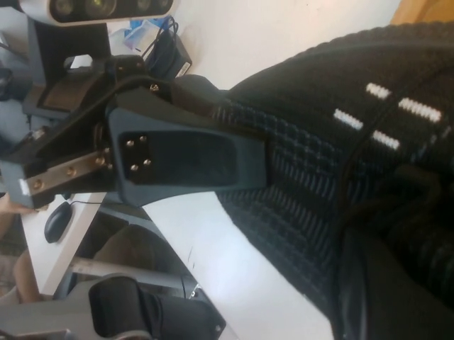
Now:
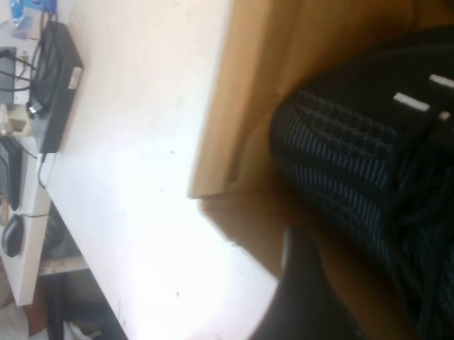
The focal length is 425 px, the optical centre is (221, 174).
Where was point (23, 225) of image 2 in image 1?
[72, 212]
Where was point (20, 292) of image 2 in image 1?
[47, 280]
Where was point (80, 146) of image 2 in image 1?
hidden
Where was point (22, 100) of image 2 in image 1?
hidden
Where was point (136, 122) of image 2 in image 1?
hidden
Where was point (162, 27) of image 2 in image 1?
[294, 17]
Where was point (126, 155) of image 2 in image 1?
hidden
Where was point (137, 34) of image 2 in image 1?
[264, 27]
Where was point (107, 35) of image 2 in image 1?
[228, 35]
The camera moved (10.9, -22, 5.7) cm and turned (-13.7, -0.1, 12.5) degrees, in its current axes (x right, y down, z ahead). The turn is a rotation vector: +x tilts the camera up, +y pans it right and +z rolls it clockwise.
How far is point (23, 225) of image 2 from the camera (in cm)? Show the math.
Same point in image 1: (72, 212)
Lens distortion: small
With the camera's turn undone = (72, 212) rotated by (13.7, 0.1, -12.5) degrees = (74, 142)
Disparity in y = 142 - 225 = -83 px
Pixels from centre = 142 - 174 = -32 px
Depth = (focal length * move down - pixels from centre * move ahead) / disparity = (425 * (-22) - (-32) * 5.7) / (-83) = (-9350 - (-182.4)) / (-83) = -9167.6 / (-83) = 110.5 cm
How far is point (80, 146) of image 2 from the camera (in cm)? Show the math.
Same point in image 1: hidden, so can't triangulate
Depth: about 76.3 cm
